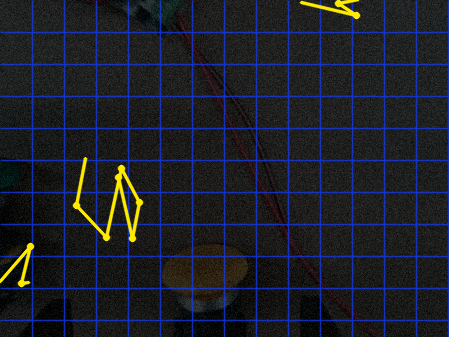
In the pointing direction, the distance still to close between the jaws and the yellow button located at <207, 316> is 0.7 centimeters.
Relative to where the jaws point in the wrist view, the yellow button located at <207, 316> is 0.8 centimeters down.
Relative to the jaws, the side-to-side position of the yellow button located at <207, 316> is 0.8 centimeters to the right.
